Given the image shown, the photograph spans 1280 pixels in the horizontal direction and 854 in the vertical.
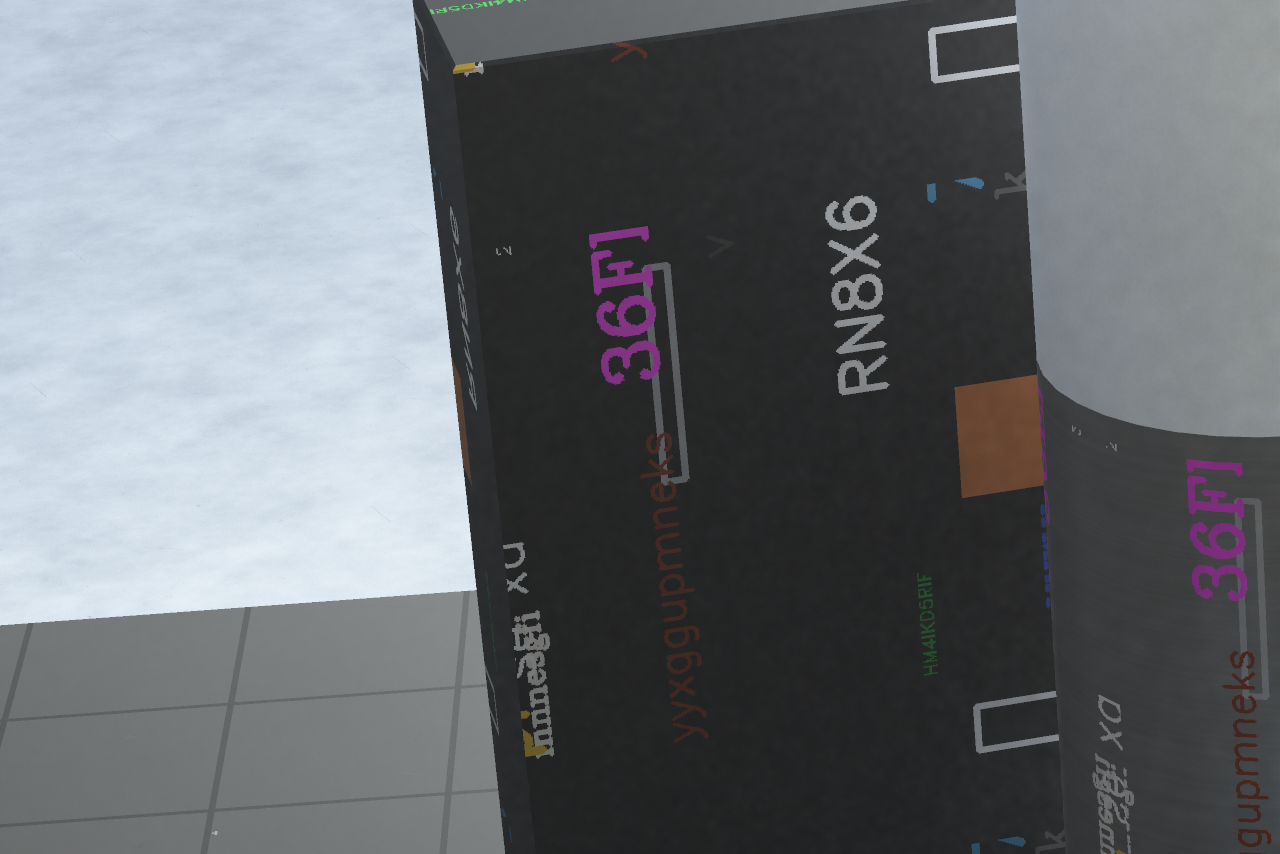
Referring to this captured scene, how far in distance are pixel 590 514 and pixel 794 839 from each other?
88 millimetres

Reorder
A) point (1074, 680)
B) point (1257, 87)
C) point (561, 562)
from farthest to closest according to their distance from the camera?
point (561, 562), point (1074, 680), point (1257, 87)

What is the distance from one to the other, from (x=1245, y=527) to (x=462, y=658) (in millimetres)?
332

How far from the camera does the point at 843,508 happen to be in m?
1.042

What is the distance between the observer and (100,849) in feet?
3.752

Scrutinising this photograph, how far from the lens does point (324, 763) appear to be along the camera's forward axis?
1173 millimetres

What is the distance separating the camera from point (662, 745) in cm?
105.5

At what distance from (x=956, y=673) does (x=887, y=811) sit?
0.110 feet

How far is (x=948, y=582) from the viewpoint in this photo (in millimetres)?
1053

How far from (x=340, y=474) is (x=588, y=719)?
74.14 inches

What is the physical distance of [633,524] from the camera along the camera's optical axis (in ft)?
3.394

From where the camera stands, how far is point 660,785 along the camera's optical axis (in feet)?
3.472

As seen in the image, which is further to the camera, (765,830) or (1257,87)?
(765,830)

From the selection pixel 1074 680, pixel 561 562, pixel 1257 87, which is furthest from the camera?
pixel 561 562

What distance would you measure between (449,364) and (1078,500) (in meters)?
2.125

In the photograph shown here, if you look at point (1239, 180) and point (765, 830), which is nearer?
point (1239, 180)

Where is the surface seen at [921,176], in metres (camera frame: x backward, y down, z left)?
(-1.018, -0.049, -0.056)

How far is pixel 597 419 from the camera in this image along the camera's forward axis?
1.024m

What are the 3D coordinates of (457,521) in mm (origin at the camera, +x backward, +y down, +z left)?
(-2852, 52, 101)

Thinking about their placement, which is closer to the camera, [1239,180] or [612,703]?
[1239,180]

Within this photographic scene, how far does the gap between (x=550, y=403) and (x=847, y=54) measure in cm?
9.1

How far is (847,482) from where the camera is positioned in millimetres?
1040

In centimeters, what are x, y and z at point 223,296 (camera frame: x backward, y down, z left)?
(-319.3, -8.1, 25.8)
